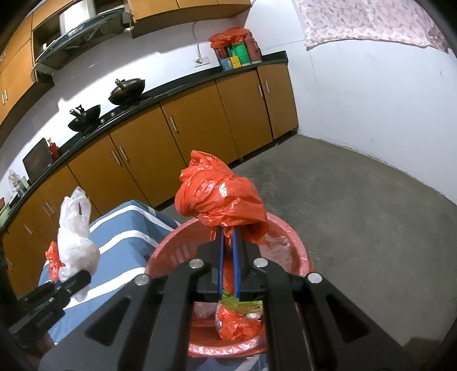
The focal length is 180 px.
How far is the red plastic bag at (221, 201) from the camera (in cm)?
12.1
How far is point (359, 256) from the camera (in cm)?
56.6
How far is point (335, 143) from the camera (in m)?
1.287
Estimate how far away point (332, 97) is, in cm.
106.1
